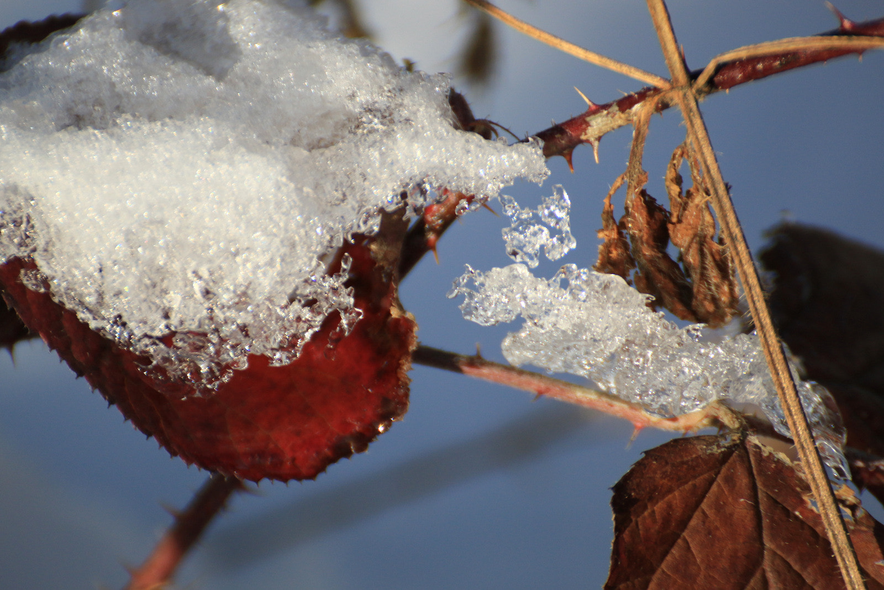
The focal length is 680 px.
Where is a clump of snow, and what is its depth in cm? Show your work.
Position in the image: (632, 344)
Opposite edges: (455, 280), (841, 429)
Size in the image = √((841 - 455)² + (429 - 280)²) = 414 px
Physical size ≈ 4.4 cm
Distance = focal length · physical size / size in the image = 680 · 4.4 / 414 = 7.2 cm
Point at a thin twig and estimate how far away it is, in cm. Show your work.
Position in the image: (575, 392)
Opposite edges: (414, 355), (737, 426)
Size in the image = √((737 - 414)² + (426 - 355)²) = 331 px
Physical size ≈ 3.6 cm
Distance = focal length · physical size / size in the image = 680 · 3.6 / 331 = 7.4 cm
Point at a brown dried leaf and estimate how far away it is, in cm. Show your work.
Position in the image: (701, 246)
Opposite edges: (676, 149), (722, 324)
Size in the image = √((722 - 676)² + (324 - 149)²) = 181 px
Physical size ≈ 1.8 cm
Distance = focal length · physical size / size in the image = 680 · 1.8 / 181 = 6.8 cm
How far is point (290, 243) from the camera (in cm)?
6.1
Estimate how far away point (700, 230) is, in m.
0.065
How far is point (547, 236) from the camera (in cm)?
6.7
